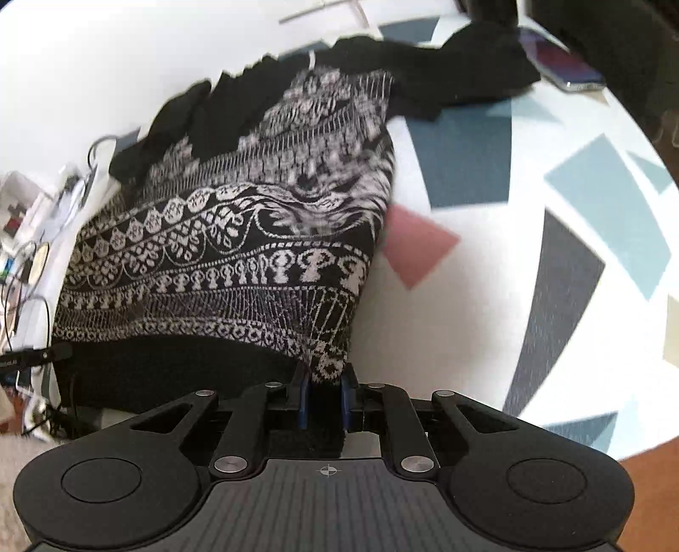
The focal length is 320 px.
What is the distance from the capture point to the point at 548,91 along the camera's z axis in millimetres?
229

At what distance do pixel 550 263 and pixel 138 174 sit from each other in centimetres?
51.2

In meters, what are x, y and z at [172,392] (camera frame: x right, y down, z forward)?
(-0.114, 0.067, 0.202)

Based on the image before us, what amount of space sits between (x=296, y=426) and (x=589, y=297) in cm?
19.5

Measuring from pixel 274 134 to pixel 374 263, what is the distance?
0.205 m

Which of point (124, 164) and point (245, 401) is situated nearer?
point (245, 401)

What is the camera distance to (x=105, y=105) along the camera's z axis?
1.586ft

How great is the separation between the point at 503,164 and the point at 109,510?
0.293 meters

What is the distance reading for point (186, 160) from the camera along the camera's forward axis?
36.4 cm

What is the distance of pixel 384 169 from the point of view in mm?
240

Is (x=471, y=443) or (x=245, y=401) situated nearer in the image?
(x=471, y=443)

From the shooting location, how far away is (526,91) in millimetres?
238

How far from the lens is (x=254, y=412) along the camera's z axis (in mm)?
77

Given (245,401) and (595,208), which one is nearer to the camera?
(245,401)

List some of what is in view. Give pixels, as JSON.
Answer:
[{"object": "phone", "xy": [560, 63]}, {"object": "clutter", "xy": [26, 234]}]

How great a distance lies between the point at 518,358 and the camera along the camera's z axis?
0.541ft

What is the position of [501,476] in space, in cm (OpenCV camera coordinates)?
(3.3, 3.5, 4.9)

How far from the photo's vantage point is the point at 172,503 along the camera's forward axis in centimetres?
4.2
